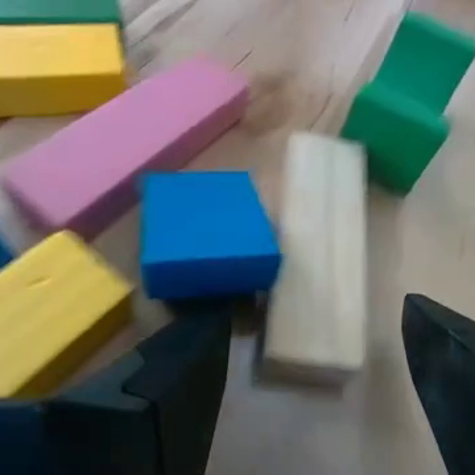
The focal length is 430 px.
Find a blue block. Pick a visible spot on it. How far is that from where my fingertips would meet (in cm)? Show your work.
Where the fingertips would meet: at (322, 316), depth ≈ 11.0 cm
Blue block: at (210, 250), depth ≈ 9.4 cm
Ahead = object depth - fingertip depth = 9.4 - 11.0 = -1.6 cm
Right of the fingertips ≈ -2.6 cm
Down from the fingertips ≈ -1.7 cm
Total distance = √(ahead² + right² + down²) = √((-1.6)² + (-2.6)² + (-1.7)²) = 3.5 cm
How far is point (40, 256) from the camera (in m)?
0.097
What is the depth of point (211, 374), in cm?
8.6
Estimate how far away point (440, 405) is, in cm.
8.7
